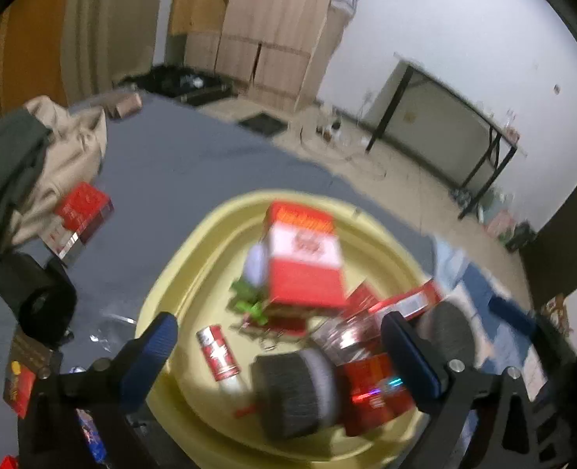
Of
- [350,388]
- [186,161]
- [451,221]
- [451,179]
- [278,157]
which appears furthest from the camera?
[451,179]

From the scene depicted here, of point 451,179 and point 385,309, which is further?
point 451,179

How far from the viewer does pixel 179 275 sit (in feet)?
0.534

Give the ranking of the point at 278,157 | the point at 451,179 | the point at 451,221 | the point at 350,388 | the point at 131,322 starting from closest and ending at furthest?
the point at 350,388 → the point at 131,322 → the point at 278,157 → the point at 451,221 → the point at 451,179

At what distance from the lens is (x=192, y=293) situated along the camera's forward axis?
0.561 ft

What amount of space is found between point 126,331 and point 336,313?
6.53 inches

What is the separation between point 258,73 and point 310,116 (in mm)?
483

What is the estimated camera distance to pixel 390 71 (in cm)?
134.1

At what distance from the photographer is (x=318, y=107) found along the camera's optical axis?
5.712ft

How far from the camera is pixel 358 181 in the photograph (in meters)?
1.208

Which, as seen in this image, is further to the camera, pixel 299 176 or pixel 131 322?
pixel 299 176

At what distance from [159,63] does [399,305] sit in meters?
2.262

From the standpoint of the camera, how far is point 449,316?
0.138 meters

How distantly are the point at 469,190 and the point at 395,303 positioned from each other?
2014 mm

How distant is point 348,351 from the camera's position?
0.526 feet

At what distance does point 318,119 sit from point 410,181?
29.99 inches

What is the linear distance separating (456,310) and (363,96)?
1860 millimetres

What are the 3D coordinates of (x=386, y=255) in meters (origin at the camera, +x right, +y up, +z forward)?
(0.107, -0.022, 0.251)

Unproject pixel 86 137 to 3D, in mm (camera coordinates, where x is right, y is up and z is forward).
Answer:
(-253, 128, 209)

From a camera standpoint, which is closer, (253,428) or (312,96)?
(253,428)

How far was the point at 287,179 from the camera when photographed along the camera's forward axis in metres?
0.317

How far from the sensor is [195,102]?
1.259m

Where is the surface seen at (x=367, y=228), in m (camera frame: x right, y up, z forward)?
(0.086, 0.007, 0.253)
